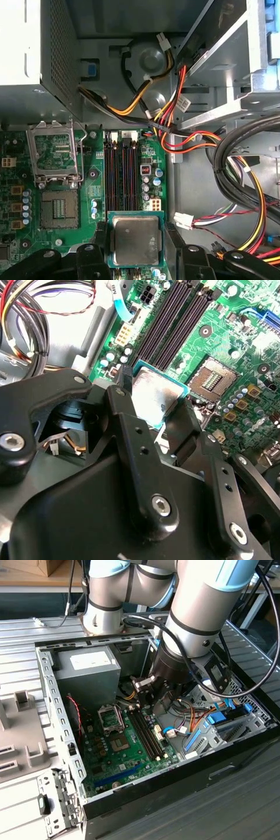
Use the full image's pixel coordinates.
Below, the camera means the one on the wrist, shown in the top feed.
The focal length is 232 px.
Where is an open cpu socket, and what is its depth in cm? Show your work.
Location: (58, 209)
Edge pixels: (59, 190), (59, 228)
Size in pixels = 228 - 190 = 38 px
True size ~ 4.1 cm
Distance = focal length * true size / size in pixels = 232 * 4.1 / 38 = 25.0 cm
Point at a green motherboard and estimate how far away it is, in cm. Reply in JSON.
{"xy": [3, 194], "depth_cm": 25.1}
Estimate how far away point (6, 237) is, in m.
0.25
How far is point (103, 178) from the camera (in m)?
0.26
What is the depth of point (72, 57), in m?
0.21
